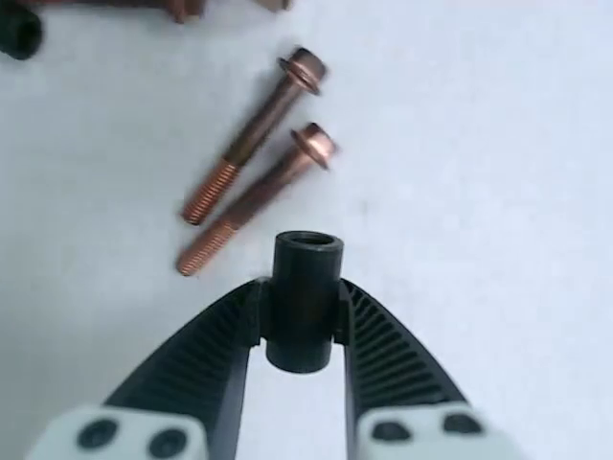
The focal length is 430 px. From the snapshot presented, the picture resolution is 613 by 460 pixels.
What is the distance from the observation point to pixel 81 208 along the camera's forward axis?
0.166 m

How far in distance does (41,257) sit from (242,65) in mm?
107

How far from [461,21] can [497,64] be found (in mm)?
21

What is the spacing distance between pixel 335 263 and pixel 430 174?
6.3 cm

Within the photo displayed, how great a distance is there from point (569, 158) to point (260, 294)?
0.416ft

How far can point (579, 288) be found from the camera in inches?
6.62

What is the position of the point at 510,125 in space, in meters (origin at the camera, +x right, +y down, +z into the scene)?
(0.074, -0.039, 0.163)

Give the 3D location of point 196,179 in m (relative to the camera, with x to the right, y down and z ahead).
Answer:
(-0.045, -0.019, 0.165)

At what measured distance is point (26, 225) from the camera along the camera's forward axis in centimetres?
16.7

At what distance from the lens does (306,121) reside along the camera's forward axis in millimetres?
163

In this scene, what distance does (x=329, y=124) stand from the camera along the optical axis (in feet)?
0.534

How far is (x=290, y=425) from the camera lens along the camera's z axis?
6.93 inches

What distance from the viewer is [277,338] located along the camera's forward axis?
129 mm

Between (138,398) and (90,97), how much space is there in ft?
0.409

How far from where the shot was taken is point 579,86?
16.2 cm

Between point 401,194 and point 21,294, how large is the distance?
153 mm

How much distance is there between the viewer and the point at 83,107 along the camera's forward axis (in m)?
0.163

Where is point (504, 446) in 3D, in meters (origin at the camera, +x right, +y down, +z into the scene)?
(0.031, 0.035, 0.071)
